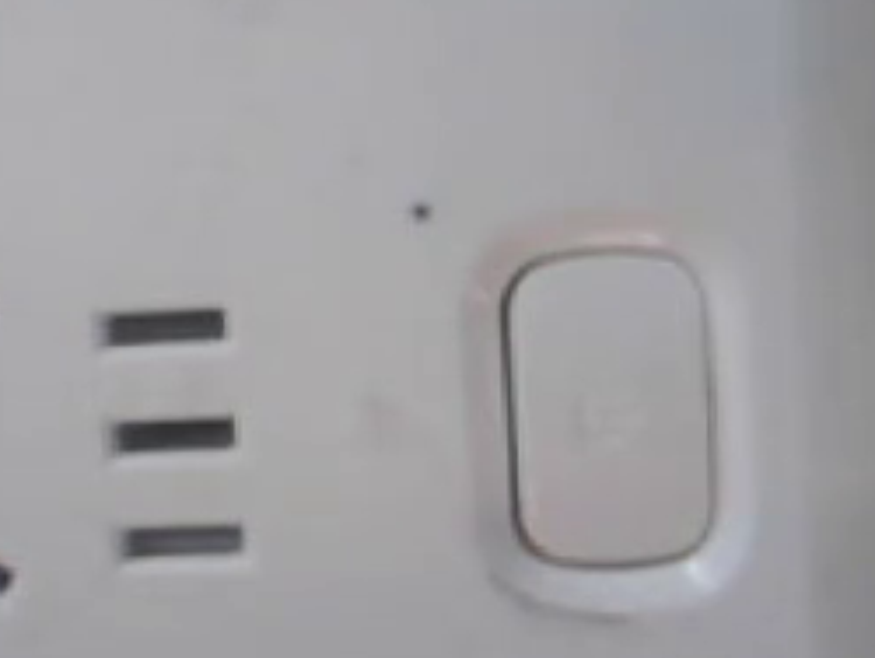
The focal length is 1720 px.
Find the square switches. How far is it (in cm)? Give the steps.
Location: (610, 411)
Opposite edges: (602, 249), (616, 567)
Size in pixels = sqrt((616 - 602)^2 + (567 - 249)^2) = 318 px
Physical size ≈ 1.6 cm
Distance = focal length * physical size / size in pixels = 1720 * 1.6 / 318 = 8.7 cm
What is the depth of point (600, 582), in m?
0.088
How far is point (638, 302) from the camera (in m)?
0.085
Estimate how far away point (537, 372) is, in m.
0.086
